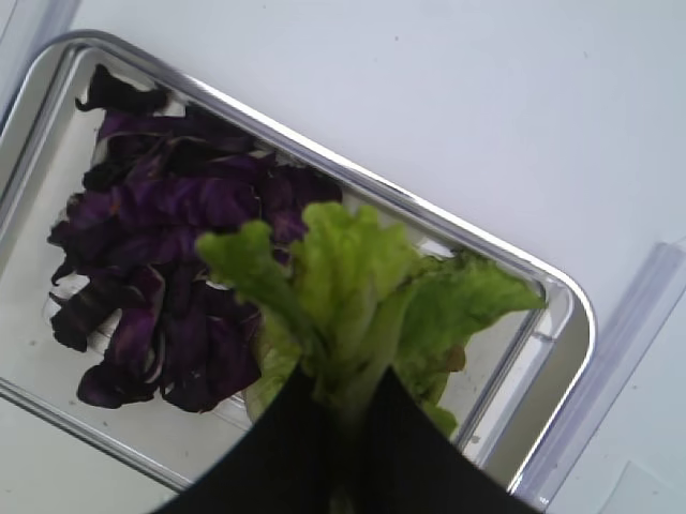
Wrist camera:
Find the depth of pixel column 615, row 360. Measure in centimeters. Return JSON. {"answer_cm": 23.3}
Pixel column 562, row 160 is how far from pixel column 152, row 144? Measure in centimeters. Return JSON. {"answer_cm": 17.0}
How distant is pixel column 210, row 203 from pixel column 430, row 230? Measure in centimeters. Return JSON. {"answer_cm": 9.3}
